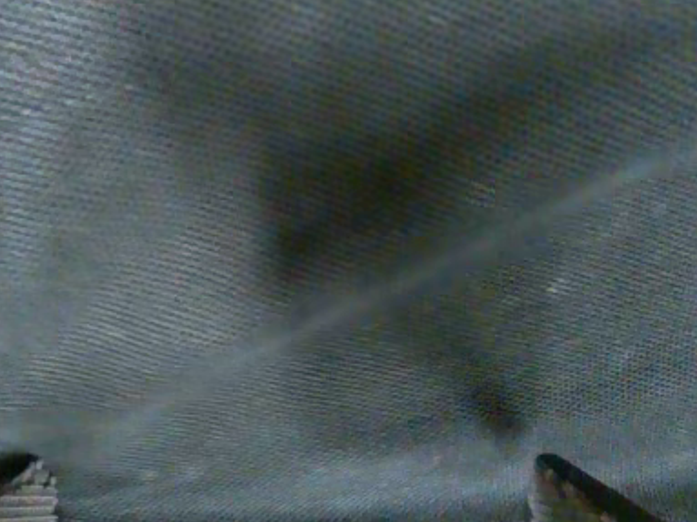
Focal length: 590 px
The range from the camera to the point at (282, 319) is 3.4 in.
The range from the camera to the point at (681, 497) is 4.6 in.
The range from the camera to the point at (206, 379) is 3.4 in.
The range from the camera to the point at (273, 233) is 3.1 in.
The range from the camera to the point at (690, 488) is 4.6 in.
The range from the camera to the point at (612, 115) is 3.1 in.
